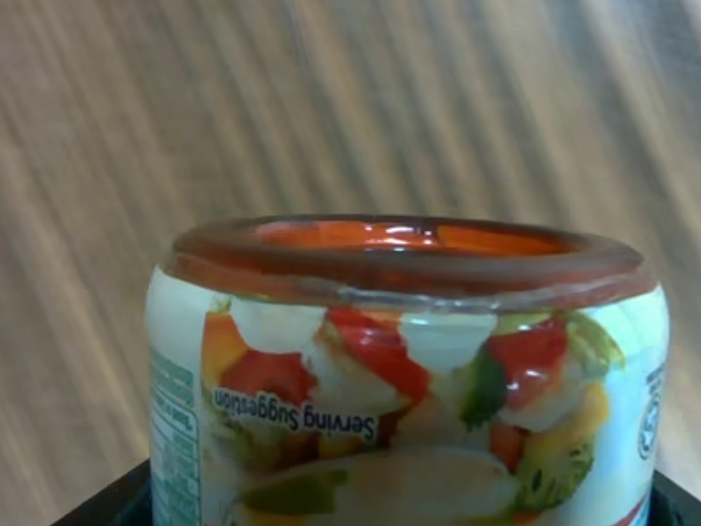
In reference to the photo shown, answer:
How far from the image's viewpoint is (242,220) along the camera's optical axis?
0.380ft

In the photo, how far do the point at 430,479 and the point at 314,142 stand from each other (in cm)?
7.7

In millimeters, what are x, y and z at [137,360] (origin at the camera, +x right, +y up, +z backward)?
(-48, -22, -132)

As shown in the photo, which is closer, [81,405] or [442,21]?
[442,21]

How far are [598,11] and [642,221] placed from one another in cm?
3.9

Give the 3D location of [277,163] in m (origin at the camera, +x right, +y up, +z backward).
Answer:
(-0.014, 0.020, -0.118)

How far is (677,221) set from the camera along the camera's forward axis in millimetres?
101

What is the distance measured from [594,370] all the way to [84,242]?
114 mm

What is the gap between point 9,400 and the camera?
14.2cm

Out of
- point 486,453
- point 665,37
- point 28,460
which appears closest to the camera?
point 486,453

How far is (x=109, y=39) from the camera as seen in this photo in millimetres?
123

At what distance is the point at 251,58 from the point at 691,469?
12.0 cm

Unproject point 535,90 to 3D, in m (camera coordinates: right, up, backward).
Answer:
(0.035, 0.032, -0.104)

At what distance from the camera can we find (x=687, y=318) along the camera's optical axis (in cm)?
10.3

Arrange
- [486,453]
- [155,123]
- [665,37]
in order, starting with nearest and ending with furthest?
1. [486,453]
2. [665,37]
3. [155,123]

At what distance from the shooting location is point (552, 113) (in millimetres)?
104

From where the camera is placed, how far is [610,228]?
104 millimetres

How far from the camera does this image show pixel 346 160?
0.375 feet

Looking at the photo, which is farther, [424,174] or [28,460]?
[28,460]

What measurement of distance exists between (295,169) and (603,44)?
0.06 metres

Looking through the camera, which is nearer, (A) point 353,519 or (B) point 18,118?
(A) point 353,519

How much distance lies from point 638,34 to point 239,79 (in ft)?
0.25

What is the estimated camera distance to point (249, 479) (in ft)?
0.19
